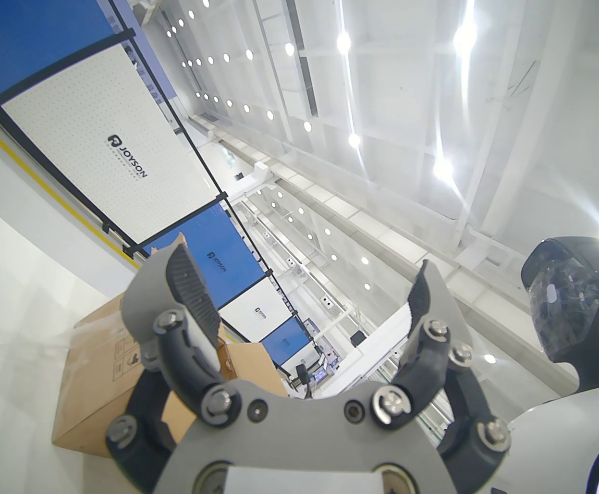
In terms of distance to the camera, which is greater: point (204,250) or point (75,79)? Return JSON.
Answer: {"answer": "point (204,250)"}
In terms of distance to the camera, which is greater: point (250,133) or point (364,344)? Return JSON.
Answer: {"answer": "point (250,133)"}
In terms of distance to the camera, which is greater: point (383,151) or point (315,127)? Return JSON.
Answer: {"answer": "point (315,127)"}
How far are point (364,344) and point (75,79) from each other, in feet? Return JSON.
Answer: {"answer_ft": 22.9}
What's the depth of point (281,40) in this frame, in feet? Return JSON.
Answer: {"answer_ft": 16.1}
